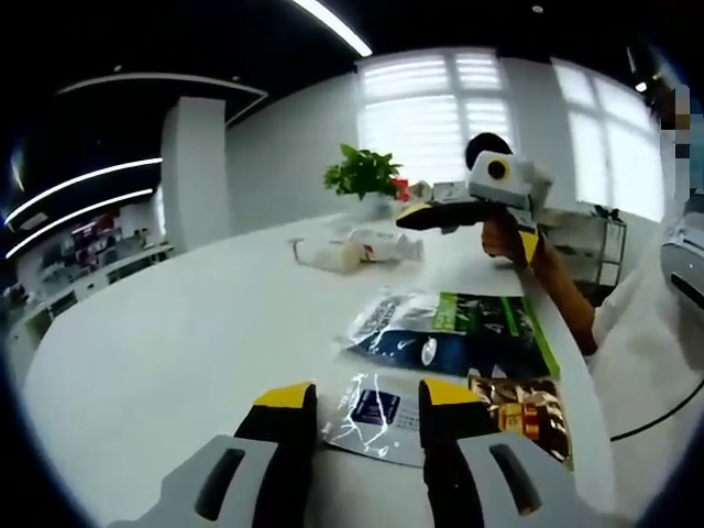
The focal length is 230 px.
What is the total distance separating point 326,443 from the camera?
3.61 inches

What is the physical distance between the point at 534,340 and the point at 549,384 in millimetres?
49

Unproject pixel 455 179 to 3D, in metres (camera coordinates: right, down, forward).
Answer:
(0.951, -1.014, 2.121)

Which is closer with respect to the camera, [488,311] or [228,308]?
[488,311]

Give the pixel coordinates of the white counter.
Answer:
(165, 331)

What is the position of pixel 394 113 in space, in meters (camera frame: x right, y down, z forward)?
(0.340, -1.822, 2.105)

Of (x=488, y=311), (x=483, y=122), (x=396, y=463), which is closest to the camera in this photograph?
(x=396, y=463)

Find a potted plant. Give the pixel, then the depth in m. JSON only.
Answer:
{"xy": [361, 174], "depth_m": 0.965}

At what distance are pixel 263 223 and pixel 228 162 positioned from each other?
140.9cm

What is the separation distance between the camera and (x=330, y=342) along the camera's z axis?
175 mm

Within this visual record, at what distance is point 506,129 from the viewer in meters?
1.700

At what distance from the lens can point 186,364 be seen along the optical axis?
0.472ft

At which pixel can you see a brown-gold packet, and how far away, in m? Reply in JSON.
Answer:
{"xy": [527, 404], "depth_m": 0.091}

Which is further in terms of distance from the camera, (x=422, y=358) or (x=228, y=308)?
(x=228, y=308)

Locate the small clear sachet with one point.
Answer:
[376,408]

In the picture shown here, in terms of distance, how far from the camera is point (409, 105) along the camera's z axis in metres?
2.006

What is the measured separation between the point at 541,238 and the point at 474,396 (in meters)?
0.274

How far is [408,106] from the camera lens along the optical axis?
201.7 cm

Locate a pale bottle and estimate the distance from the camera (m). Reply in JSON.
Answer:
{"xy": [353, 249], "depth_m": 0.333}

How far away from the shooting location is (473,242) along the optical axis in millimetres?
470

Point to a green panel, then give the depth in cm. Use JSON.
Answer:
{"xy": [447, 312], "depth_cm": 19.7}

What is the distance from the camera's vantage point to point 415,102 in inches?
77.87

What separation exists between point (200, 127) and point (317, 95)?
1.568m
